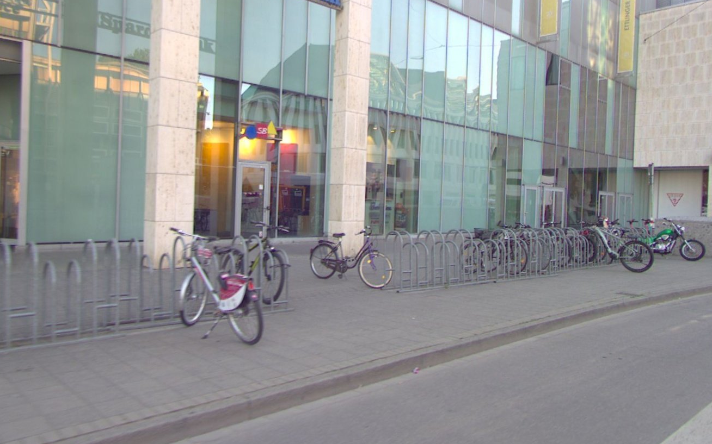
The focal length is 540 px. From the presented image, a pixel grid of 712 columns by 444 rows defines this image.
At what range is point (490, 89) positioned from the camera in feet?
80.6

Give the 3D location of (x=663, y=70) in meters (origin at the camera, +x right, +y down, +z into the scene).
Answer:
(19.47, -9.32, 36.45)

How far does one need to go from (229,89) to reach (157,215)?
9.02 metres

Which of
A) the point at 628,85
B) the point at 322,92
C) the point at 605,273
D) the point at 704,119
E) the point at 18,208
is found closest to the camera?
the point at 18,208

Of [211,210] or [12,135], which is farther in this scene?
[211,210]

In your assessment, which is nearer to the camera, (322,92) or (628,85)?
(322,92)

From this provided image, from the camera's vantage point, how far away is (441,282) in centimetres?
1026

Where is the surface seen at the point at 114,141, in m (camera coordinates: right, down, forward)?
(-5.95, -1.90, 12.70)

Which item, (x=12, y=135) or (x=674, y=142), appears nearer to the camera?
(x=12, y=135)

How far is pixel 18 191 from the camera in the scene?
11.1m

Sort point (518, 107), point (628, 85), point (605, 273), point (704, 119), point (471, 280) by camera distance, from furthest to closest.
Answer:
1. point (628, 85)
2. point (704, 119)
3. point (518, 107)
4. point (605, 273)
5. point (471, 280)

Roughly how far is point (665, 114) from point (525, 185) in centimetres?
1551

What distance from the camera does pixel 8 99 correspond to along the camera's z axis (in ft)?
41.3

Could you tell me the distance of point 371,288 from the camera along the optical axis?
9336 millimetres

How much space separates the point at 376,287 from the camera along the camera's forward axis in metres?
9.50

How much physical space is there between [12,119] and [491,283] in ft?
38.9

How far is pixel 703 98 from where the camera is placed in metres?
35.0

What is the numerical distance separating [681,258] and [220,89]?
603 inches

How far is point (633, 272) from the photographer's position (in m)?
12.8

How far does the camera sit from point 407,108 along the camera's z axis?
2050cm

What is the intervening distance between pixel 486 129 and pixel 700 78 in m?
19.0

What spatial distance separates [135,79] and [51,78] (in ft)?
6.65

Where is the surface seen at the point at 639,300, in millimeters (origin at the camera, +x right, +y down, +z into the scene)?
(4456, 1186, 9157)
